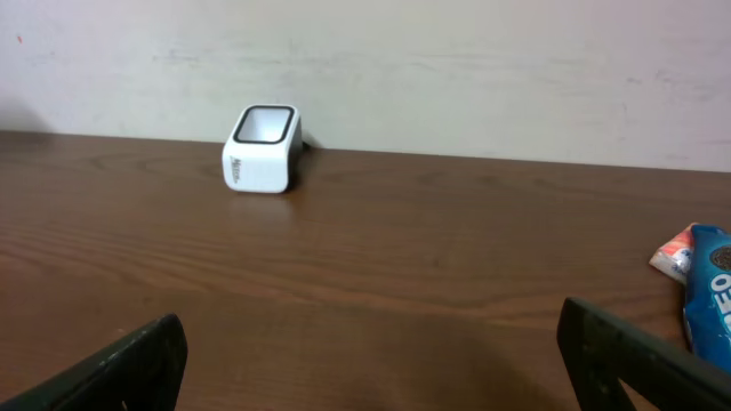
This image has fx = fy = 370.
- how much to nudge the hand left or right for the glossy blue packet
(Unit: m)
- 0.285 m right
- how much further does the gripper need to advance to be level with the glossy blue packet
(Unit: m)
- 0.181 m
